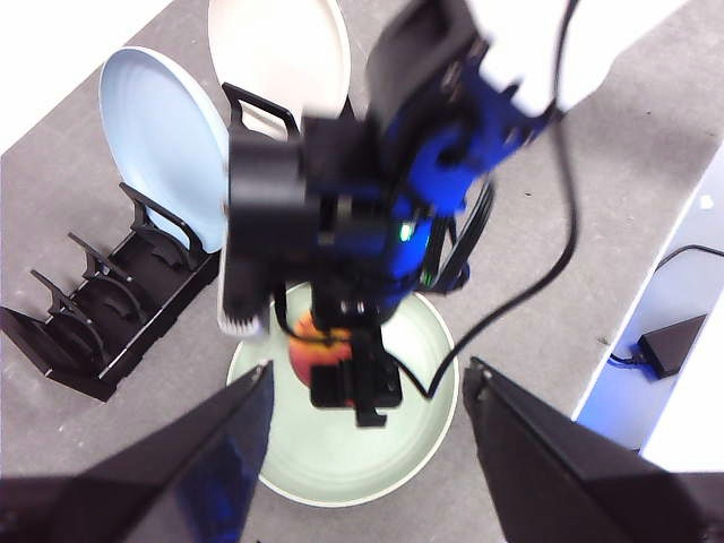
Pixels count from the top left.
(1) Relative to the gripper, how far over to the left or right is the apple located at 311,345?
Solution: Left by 4.0 centimeters.
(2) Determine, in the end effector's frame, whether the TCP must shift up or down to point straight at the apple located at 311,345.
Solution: Down.
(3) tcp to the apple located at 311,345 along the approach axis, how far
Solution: About 19.7 centimeters.
